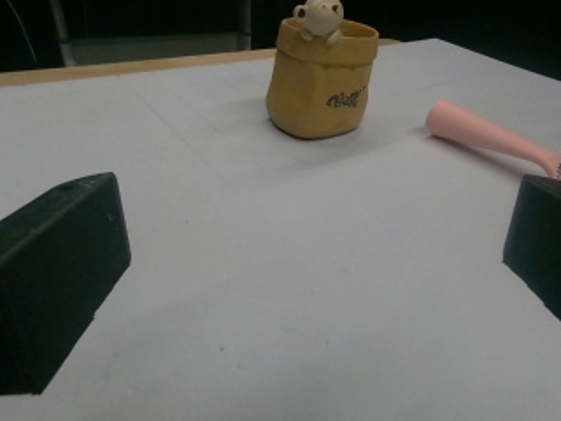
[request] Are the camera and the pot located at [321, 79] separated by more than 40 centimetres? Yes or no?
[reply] no
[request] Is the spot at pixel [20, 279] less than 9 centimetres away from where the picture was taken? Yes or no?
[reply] yes
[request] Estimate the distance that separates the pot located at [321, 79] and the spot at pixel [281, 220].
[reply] About 11.7 centimetres apart.
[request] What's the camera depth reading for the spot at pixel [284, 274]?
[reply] Looks like 18.6 centimetres.
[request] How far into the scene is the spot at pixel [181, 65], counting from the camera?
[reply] Estimated at 42.9 centimetres.
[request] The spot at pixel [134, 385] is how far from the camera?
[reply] 13.8 centimetres or so.
